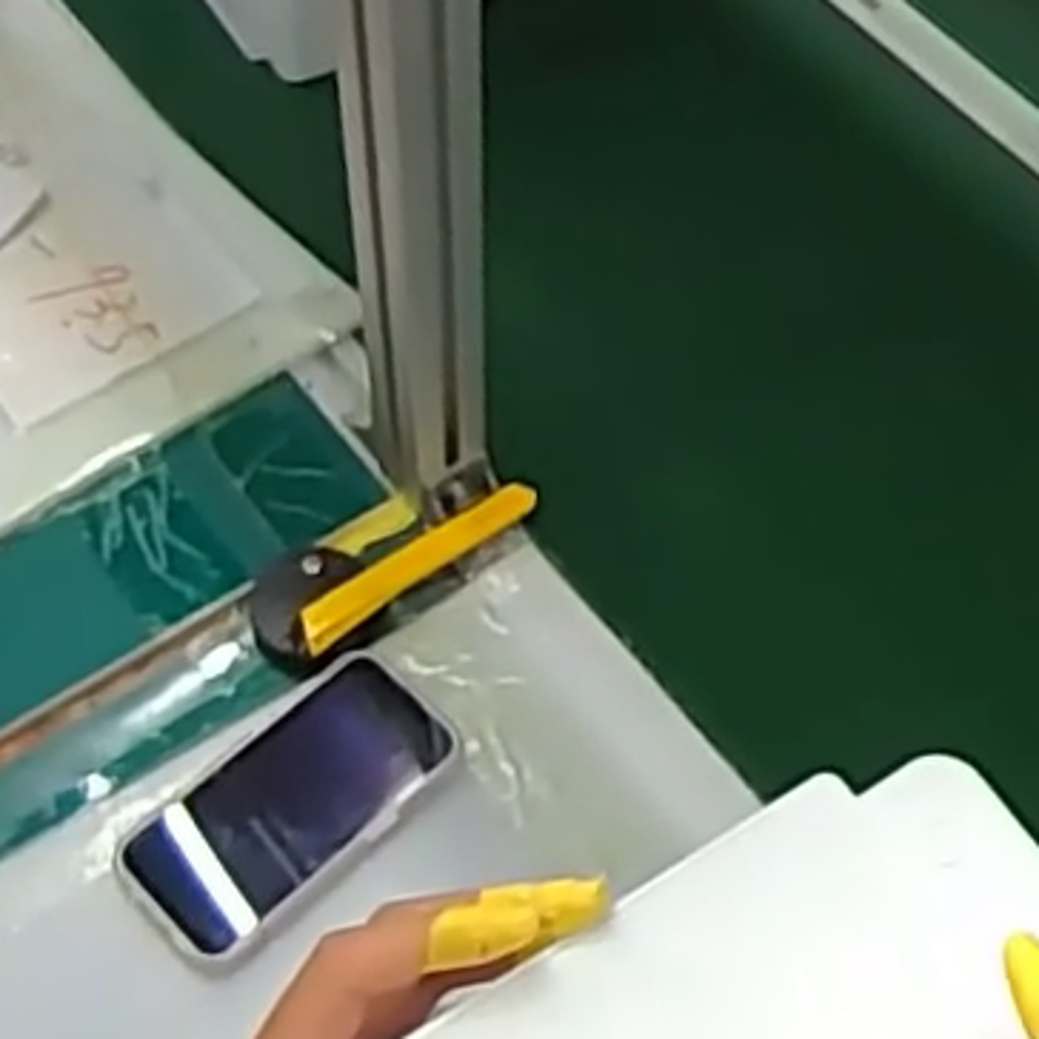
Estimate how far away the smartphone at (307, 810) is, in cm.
77.5
